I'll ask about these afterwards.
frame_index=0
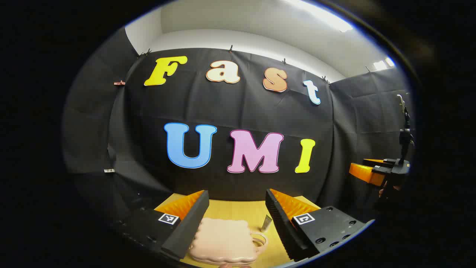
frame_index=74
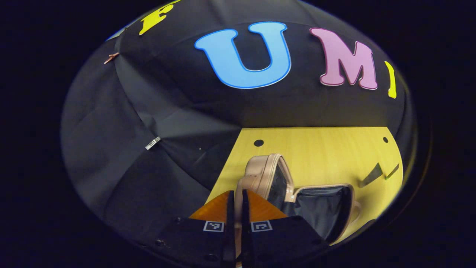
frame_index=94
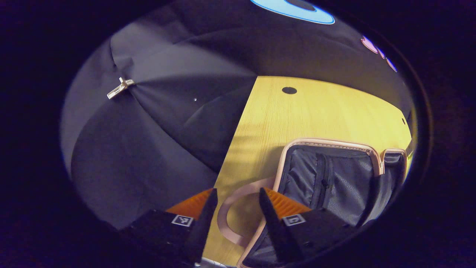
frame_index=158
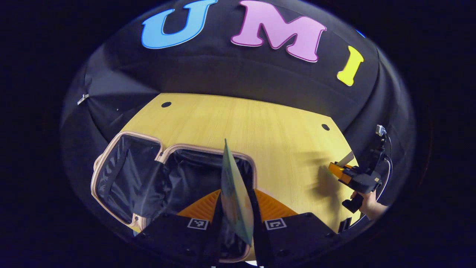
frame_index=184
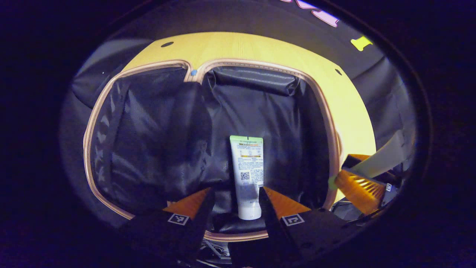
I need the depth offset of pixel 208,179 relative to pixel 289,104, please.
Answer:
-6.6 centimeters.
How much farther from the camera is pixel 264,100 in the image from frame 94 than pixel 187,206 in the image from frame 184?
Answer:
26.6 centimeters.
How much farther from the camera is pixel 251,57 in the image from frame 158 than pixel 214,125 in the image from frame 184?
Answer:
16.7 centimeters.
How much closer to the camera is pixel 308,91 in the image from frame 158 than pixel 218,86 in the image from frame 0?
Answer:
33.1 centimeters.
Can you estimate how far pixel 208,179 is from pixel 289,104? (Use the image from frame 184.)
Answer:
23.0 centimeters.
